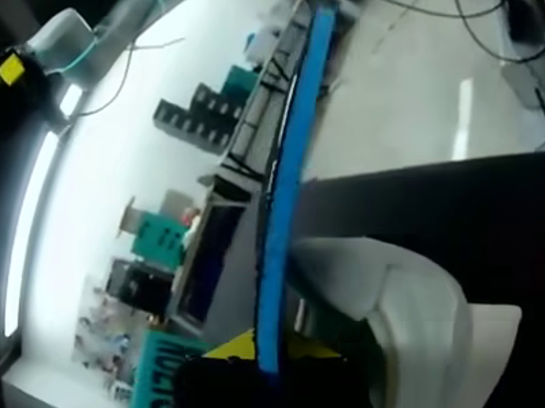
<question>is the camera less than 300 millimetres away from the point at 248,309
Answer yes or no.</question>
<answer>No.</answer>
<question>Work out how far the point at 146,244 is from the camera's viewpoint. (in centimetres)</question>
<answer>250.6 centimetres.</answer>
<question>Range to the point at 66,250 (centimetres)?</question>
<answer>256.4 centimetres.</answer>
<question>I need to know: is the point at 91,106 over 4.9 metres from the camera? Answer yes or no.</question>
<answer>No.</answer>
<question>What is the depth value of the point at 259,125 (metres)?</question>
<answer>3.186 metres.</answer>
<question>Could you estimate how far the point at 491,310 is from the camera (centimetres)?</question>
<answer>10.4 centimetres.</answer>
